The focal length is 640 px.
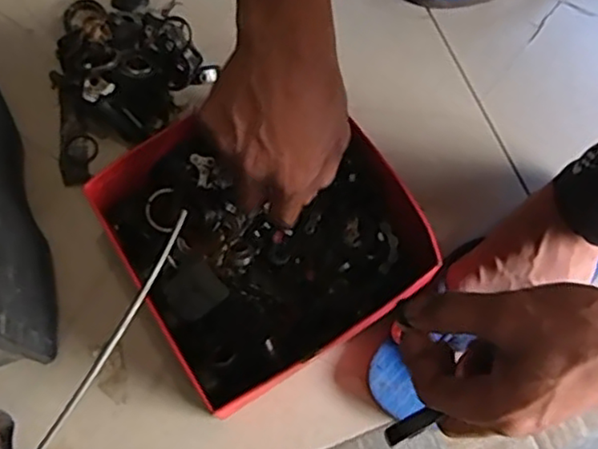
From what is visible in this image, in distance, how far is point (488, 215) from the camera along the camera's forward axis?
574 millimetres

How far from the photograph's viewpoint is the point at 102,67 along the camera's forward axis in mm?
556

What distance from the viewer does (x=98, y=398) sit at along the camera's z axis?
20.12 inches

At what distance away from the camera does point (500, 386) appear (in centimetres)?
32.3

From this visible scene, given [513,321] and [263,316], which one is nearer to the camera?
[513,321]

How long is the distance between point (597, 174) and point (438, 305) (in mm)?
148

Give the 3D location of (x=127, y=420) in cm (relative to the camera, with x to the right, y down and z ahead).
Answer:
(-13.6, 15.6, 51.0)

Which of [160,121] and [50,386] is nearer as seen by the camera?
[50,386]

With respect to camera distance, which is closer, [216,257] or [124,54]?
[216,257]

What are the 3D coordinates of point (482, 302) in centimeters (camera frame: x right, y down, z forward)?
(9.7, 4.1, 33.9)

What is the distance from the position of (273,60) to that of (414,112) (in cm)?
26.6

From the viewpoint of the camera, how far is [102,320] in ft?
1.772

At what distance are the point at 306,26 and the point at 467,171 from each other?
0.270 metres

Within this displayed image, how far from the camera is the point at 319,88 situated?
1.294ft

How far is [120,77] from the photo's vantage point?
1.855ft

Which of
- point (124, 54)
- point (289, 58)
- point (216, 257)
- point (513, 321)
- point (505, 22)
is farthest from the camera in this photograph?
point (505, 22)

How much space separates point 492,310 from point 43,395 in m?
0.365

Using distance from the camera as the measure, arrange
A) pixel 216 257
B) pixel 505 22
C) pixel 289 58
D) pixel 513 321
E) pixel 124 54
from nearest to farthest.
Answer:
1. pixel 513 321
2. pixel 289 58
3. pixel 216 257
4. pixel 124 54
5. pixel 505 22

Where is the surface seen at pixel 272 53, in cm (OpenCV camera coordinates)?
(-1.6, -10.1, 37.7)

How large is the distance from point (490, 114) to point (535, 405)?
356 mm

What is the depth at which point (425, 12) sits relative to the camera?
0.633 m

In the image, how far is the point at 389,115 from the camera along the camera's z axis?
613mm

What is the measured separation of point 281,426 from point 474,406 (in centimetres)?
21.6
